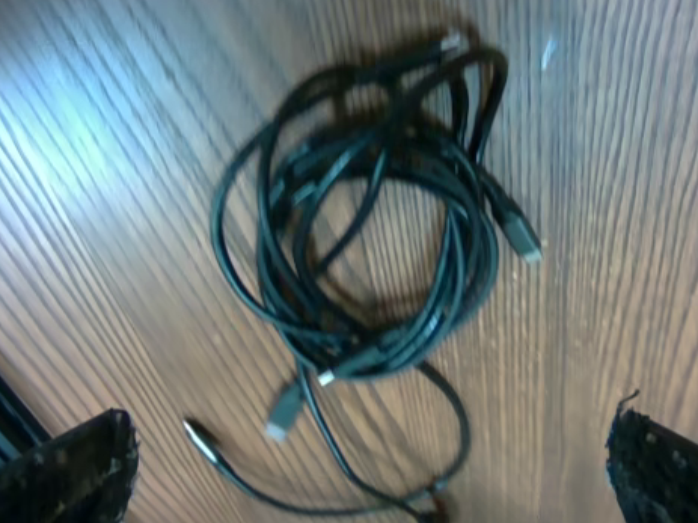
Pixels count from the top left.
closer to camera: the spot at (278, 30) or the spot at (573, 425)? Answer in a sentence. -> Of the two, the spot at (278, 30) and the spot at (573, 425), the one nearest the camera is the spot at (278, 30).
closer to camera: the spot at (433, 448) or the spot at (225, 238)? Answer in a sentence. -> Of the two, the spot at (433, 448) and the spot at (225, 238), the one nearest the camera is the spot at (225, 238).
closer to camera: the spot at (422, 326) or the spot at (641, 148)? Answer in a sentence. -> Of the two, the spot at (422, 326) and the spot at (641, 148), the one nearest the camera is the spot at (641, 148).
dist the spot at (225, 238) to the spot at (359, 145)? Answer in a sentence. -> Measured point to point, the spot at (225, 238) and the spot at (359, 145) are 74 mm apart.
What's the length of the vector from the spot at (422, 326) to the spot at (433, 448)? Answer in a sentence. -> From the spot at (422, 326) to the spot at (433, 448) it is 103 mm.
